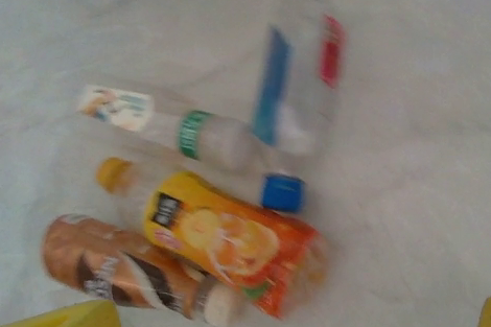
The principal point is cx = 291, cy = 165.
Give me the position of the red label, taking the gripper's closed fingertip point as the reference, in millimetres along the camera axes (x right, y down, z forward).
(27, -108, 208)

